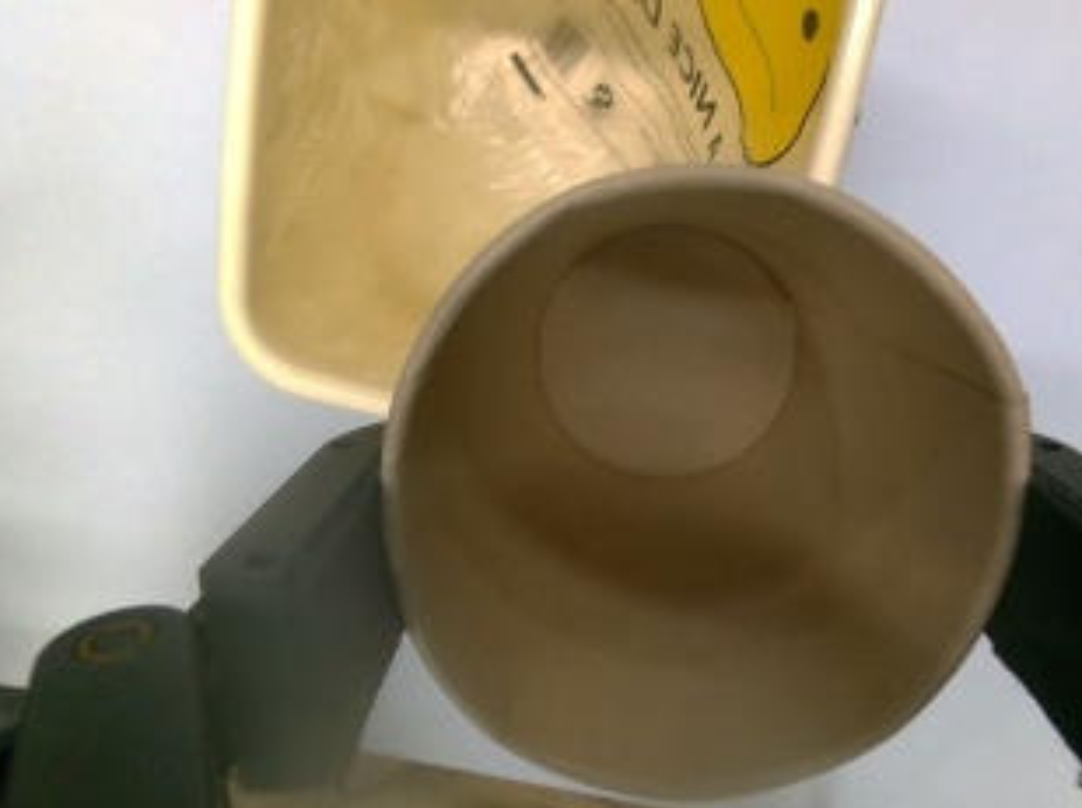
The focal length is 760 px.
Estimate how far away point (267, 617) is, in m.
0.062
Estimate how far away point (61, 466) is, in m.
0.373
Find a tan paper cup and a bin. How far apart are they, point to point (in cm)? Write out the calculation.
Tan paper cup: at (698, 473), depth ≈ 16.3 cm
Bin: at (250, 211), depth ≈ 19.5 cm
Gap across the image ≈ 12.9 cm
Depth gap = 19.5 - 16.3 = 3.2 cm
Straight-line distance = √(gap across the image² + depth gap²) = √(12.9² + 3.2²) = 13.3 cm
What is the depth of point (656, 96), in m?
0.310
